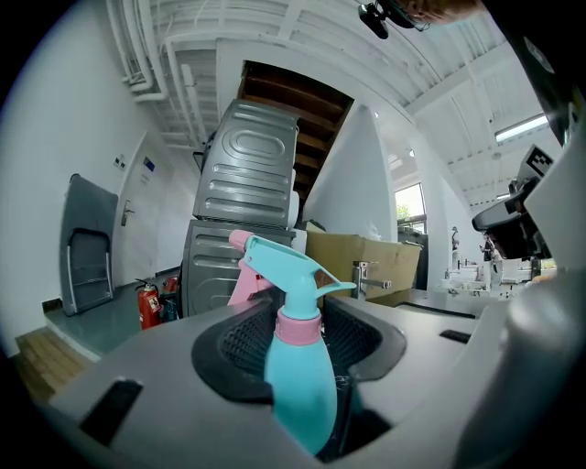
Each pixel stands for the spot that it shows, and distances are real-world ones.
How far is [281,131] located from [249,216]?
0.577 meters

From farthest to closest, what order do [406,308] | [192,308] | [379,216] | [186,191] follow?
1. [186,191]
2. [379,216]
3. [192,308]
4. [406,308]

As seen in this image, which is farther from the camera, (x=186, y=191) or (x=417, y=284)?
(x=186, y=191)

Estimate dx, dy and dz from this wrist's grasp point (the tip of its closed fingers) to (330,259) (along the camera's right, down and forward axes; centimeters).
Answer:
(17.3, 8.5, 56.3)

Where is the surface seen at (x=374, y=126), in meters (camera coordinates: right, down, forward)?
(0.816, -1.075, 1.089)

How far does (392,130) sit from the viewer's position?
4.636 feet

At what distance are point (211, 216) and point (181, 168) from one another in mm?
2816

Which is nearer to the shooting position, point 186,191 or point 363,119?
point 363,119

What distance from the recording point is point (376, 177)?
1.100 m

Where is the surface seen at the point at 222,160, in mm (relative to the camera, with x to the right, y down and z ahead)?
(-364, -362, 608)

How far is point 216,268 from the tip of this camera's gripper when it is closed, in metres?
0.590

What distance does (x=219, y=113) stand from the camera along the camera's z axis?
125.7cm

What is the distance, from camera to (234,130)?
638 mm

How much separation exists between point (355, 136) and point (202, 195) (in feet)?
5.558

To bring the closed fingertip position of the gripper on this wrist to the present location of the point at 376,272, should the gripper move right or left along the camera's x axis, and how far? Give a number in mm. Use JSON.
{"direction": "right", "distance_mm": 355}

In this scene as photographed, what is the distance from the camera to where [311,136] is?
1582 mm

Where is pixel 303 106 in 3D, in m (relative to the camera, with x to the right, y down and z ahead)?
(0.100, -1.450, 1.269)

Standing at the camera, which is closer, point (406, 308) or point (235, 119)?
point (406, 308)

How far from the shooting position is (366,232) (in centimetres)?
117.3

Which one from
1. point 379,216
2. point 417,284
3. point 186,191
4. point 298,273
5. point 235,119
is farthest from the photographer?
point 186,191

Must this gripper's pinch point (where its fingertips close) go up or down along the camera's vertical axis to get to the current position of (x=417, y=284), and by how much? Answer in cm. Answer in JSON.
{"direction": "down", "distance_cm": 54.2}

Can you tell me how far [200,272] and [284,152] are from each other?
76.8 cm

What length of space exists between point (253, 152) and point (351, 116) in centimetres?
160.7

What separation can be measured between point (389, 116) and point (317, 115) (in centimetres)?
93.1

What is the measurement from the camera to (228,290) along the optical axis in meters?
0.570

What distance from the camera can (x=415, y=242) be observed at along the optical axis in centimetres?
125.6

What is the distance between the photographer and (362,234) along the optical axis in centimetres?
122.2
